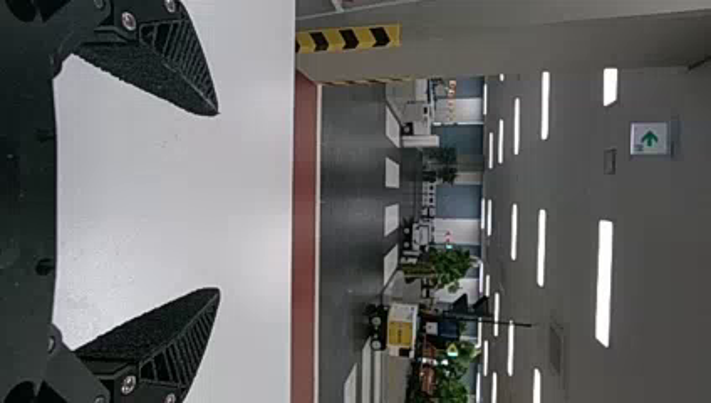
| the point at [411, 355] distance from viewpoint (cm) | 550 |
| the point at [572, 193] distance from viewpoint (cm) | 477 |
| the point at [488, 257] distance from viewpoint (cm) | 891 |
